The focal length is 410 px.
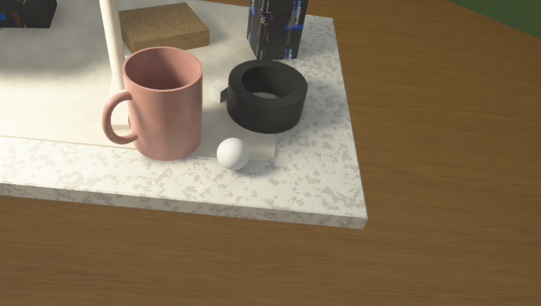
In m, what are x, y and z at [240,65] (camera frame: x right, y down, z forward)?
(-0.044, -0.125, 0.588)

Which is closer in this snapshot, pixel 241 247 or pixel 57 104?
pixel 57 104

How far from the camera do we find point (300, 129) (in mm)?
585

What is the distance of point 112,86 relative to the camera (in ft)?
1.889

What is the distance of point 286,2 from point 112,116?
310 mm

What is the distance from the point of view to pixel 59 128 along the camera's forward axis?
522 millimetres

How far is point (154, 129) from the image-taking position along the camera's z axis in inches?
18.50

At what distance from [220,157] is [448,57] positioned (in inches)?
100.56

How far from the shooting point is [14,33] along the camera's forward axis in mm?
656

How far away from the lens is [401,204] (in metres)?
1.708

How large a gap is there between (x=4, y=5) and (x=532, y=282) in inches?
70.71

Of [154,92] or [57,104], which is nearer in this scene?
[154,92]

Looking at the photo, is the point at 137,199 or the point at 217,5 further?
the point at 217,5

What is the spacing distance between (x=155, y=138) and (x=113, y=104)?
0.064m

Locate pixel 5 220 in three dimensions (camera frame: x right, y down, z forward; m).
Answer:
(-0.922, 0.236, 1.420)

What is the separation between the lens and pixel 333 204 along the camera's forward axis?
1.628ft

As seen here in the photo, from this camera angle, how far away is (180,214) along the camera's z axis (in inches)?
60.30
